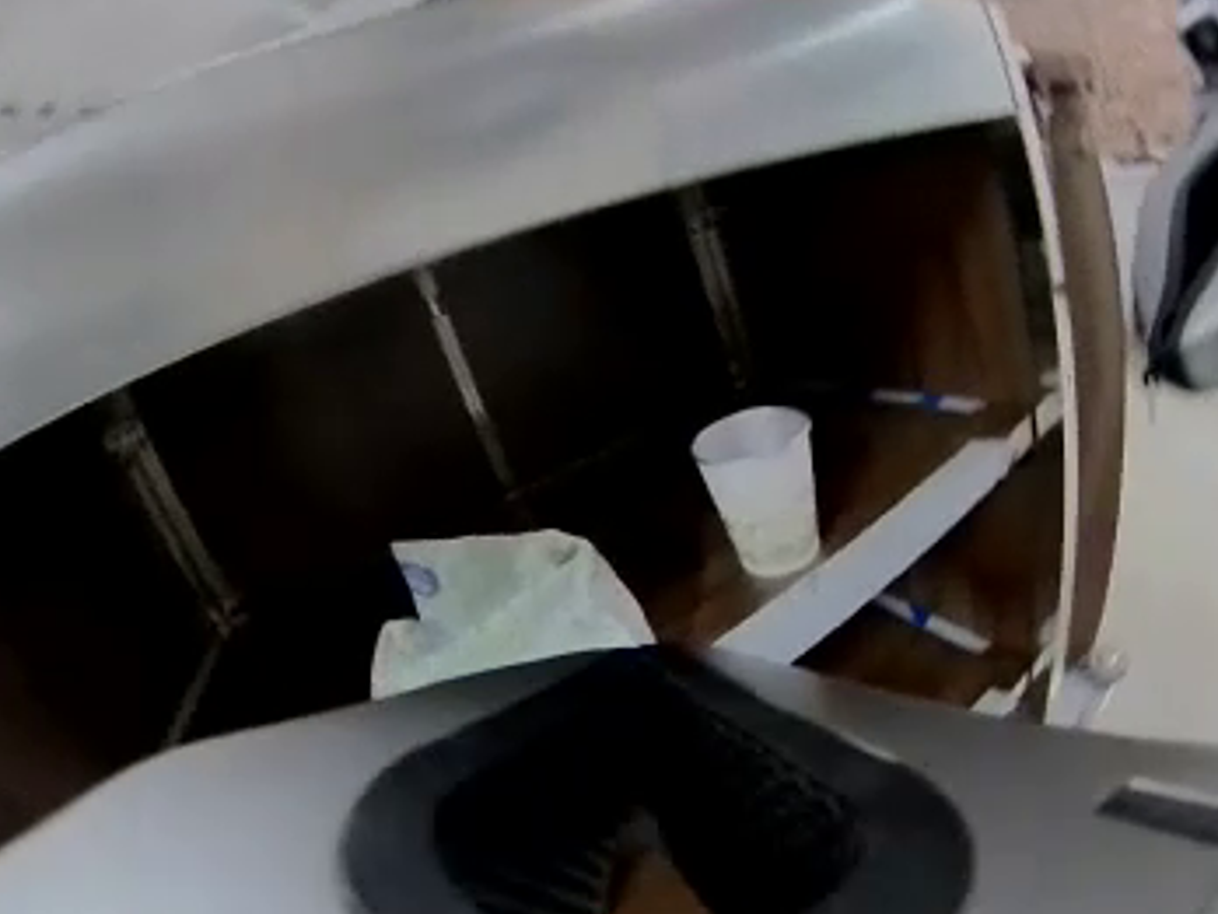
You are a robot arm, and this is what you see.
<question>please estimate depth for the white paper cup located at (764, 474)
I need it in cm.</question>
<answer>About 27.3 cm.</answer>
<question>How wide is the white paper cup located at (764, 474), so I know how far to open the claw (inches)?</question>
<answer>My estimate is 2.3 in.</answer>
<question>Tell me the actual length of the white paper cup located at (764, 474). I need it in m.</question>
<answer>About 0.101 m, I think.</answer>
